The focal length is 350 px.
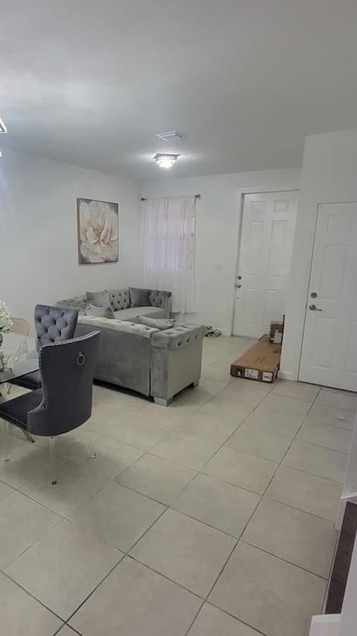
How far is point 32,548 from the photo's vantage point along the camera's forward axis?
5.47 ft

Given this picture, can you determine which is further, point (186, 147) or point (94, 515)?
point (186, 147)

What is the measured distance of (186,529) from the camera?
1871mm

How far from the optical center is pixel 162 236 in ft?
21.2

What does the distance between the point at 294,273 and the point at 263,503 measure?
2.62 metres

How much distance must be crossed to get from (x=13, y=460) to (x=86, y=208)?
4055mm

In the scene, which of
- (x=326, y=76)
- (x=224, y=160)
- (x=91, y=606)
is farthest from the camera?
(x=224, y=160)

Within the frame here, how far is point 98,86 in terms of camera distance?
258 cm

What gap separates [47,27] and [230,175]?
4231 millimetres

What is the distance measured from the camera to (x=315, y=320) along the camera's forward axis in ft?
13.2

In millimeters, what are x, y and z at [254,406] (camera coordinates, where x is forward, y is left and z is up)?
(3481, -731, -873)

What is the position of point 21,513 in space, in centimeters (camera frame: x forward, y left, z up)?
(188, 90, -112)

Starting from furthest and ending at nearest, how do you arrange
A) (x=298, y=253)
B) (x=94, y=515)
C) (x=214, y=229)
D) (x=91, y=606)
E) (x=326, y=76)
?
1. (x=214, y=229)
2. (x=298, y=253)
3. (x=326, y=76)
4. (x=94, y=515)
5. (x=91, y=606)

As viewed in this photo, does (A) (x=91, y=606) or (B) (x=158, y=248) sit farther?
(B) (x=158, y=248)

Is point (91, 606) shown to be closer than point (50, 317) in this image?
Yes

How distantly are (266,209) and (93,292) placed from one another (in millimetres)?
2945

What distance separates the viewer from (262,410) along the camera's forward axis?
340 cm

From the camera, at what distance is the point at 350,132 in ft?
11.9

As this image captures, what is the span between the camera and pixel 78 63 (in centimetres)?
224

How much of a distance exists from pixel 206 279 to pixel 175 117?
325 cm

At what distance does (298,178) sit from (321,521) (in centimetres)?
459

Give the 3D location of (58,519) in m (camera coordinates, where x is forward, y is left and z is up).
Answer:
(1.86, 0.68, -1.13)

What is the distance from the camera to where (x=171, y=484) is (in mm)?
2241
